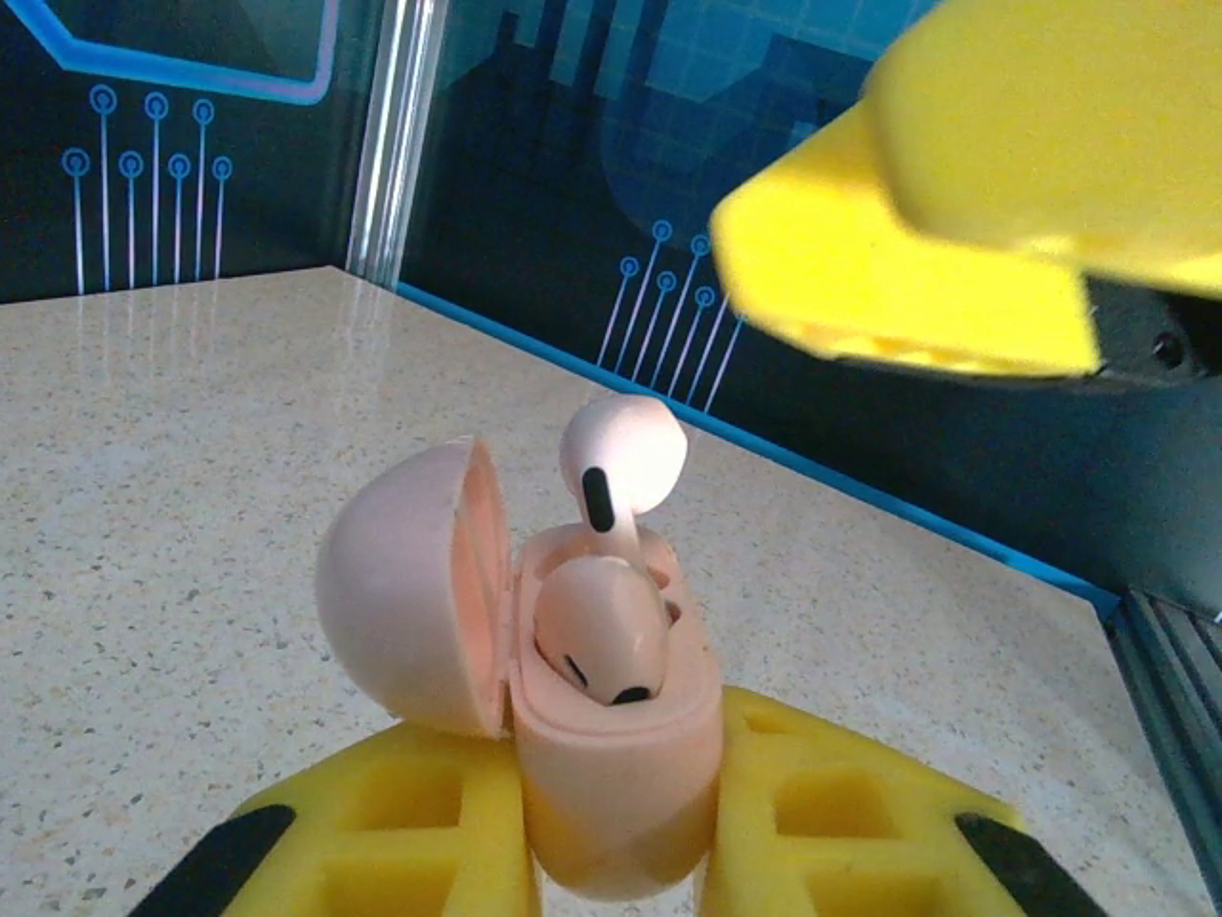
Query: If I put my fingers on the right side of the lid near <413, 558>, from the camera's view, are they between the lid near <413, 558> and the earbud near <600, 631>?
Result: Yes.
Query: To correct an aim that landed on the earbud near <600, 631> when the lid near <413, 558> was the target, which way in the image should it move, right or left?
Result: Left.
